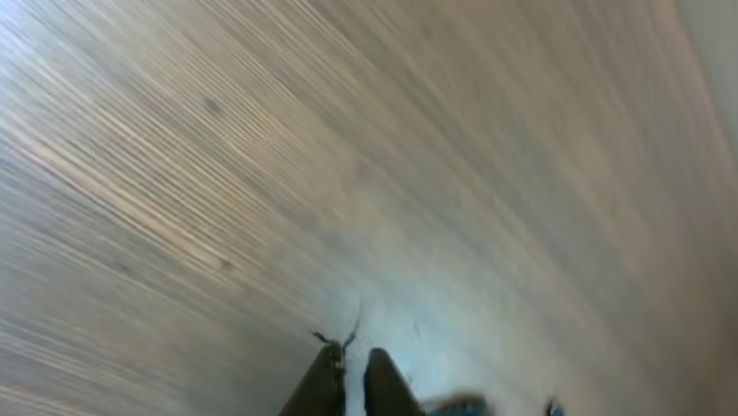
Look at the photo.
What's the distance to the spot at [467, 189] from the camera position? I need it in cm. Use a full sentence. The spot at [467, 189] is at a depth of 30.2 centimeters.
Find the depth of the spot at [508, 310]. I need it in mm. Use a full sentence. Along the camera's viewing axis, the spot at [508, 310] is 342 millimeters out.
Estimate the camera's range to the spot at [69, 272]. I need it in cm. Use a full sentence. Along the camera's viewing axis, the spot at [69, 272] is 19.7 centimeters out.
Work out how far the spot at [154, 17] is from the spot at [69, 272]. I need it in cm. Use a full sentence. distance from the spot at [154, 17] to the spot at [69, 272] is roughly 12.1 centimeters
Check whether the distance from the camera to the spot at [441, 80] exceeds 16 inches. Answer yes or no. No.
